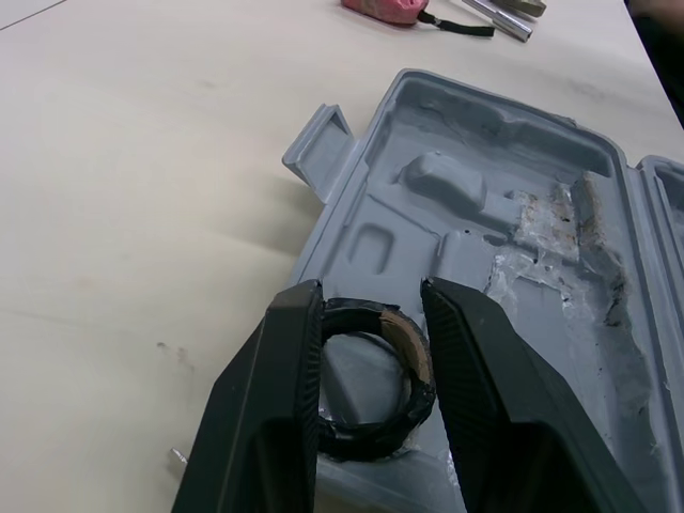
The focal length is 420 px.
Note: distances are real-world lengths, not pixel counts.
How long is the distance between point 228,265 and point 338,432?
7.7cm

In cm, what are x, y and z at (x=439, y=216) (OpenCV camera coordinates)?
(4.1, -1.7, 17.0)

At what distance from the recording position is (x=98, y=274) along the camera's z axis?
14.4 cm

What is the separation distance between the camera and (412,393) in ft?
0.364

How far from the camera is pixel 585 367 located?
141mm

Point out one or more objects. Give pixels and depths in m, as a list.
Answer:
- black tape roll (370, 375): 0.119 m

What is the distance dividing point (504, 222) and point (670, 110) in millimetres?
233

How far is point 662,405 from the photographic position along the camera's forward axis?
0.125m

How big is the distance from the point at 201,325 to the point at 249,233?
0.043 m

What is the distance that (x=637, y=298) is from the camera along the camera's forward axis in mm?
149

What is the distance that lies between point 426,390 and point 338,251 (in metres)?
0.055

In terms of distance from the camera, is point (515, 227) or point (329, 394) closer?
point (329, 394)

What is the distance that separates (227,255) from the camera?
0.156 metres

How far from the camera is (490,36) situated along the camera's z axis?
32.2 cm

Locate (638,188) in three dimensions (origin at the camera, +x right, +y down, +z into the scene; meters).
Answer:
(0.140, -0.032, 0.191)

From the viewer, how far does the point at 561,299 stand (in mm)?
157

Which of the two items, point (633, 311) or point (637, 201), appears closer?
point (633, 311)
